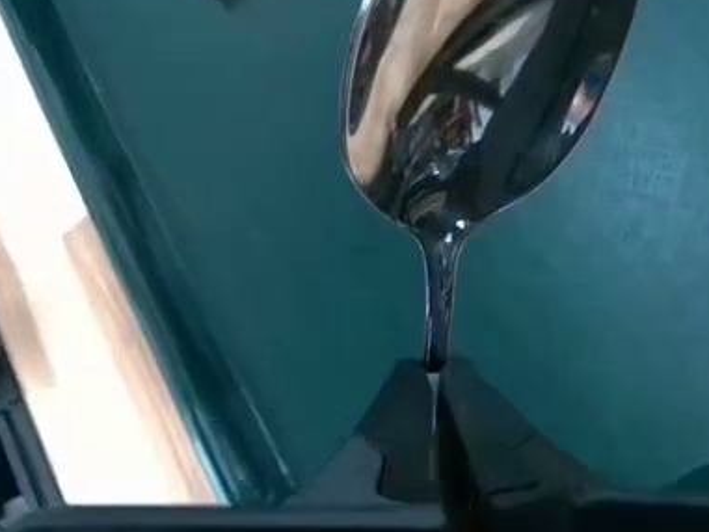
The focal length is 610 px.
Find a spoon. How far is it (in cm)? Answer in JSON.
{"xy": [492, 25], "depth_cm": 10.2}
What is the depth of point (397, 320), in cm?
25.0
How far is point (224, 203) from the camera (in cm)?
28.1
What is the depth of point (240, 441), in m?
0.262
